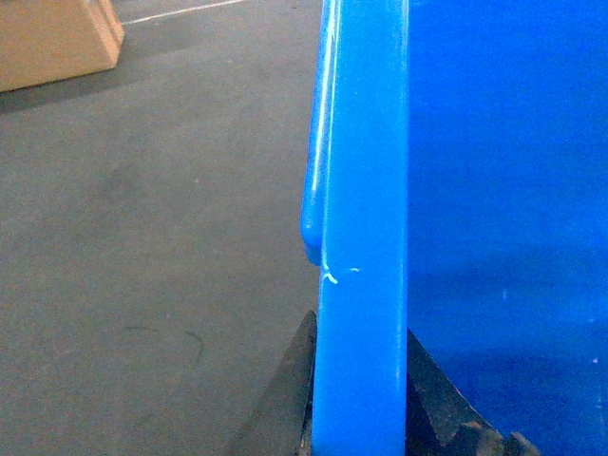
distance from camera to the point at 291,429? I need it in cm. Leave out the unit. 7
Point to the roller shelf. not visible
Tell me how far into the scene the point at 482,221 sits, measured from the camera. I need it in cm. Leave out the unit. 22
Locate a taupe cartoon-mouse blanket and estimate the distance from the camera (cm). not in view
